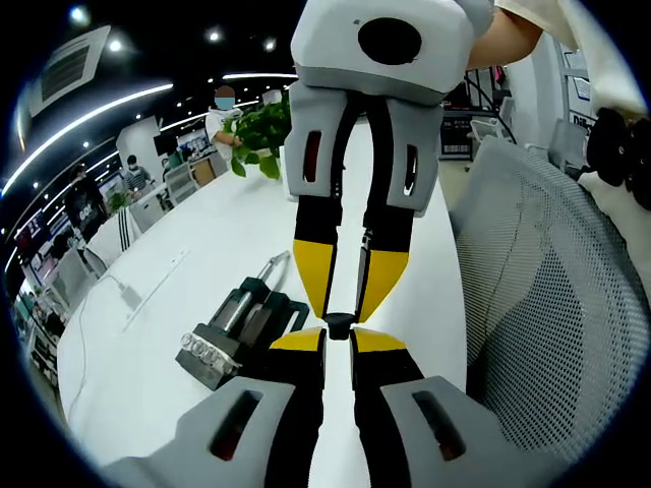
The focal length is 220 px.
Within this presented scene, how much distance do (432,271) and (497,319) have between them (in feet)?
0.359

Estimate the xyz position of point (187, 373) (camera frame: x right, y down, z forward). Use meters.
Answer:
(-0.188, 0.176, 0.190)

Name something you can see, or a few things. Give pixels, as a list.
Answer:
- grey mesh chair (539,305)
- person (219,111)

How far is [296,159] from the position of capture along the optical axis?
4.01 inches

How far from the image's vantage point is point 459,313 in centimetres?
19.9

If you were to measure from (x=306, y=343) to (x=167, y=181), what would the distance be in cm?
346.2

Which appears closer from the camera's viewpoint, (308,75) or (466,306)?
(308,75)

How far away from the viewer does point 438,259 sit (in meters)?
0.273

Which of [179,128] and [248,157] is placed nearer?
[248,157]

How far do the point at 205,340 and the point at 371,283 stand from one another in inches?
7.70

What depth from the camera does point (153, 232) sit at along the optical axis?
0.721 m

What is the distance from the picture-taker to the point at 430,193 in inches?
4.06

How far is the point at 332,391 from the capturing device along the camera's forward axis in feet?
0.539

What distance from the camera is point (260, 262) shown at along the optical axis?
0.359 meters

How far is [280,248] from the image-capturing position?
15.10 inches

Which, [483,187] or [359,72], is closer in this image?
[359,72]

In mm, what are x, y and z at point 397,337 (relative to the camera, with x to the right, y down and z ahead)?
(67, 102, 199)

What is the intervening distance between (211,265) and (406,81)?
17.31 inches
